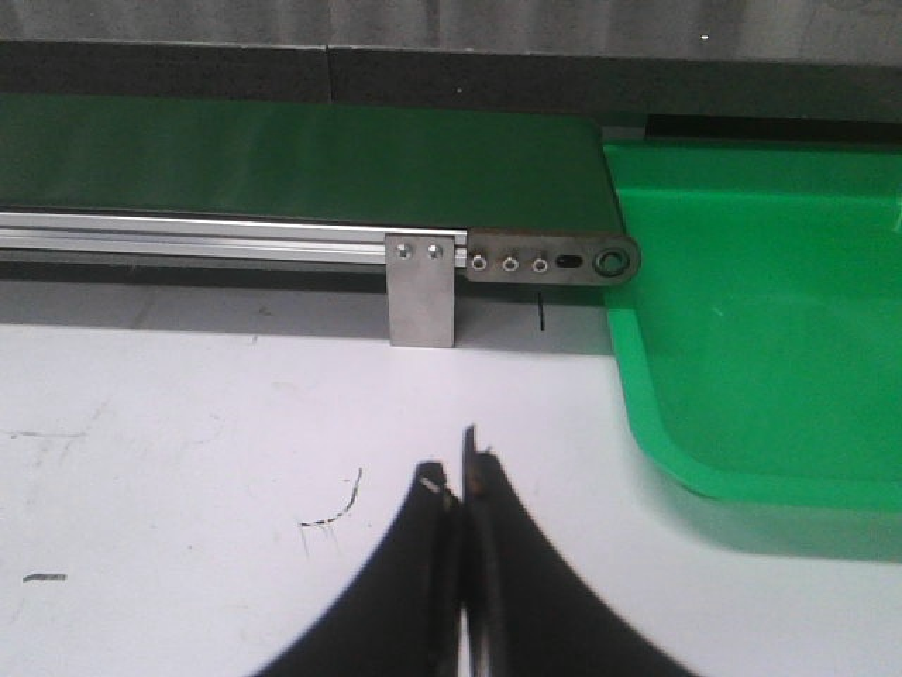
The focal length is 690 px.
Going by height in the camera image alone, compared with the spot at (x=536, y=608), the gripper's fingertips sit higher.
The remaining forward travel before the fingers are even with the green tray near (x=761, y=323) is 26 cm.
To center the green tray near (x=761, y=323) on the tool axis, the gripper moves 17 cm right and 6 cm down.
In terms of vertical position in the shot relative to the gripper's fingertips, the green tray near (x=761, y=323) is further up.
